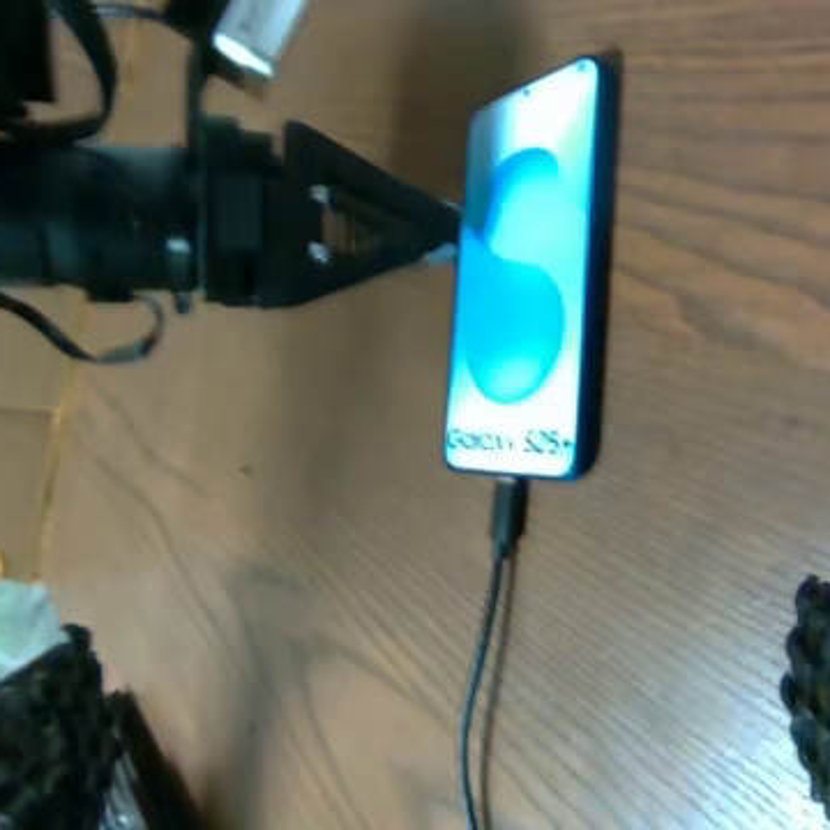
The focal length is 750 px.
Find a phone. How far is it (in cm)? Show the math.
Pixel: (524, 404)
Edge pixels: (519, 476), (544, 78)
Span in the image = √((544 - 519)² + (476 - 78)²) = 399 px
Physical span ≈ 15.5 cm
Depth = focal length × physical span / span in the image = 750 × 15.5 / 399 = 29.1 cm
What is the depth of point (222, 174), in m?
0.258
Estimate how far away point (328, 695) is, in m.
0.380
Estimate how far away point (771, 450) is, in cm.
21.6
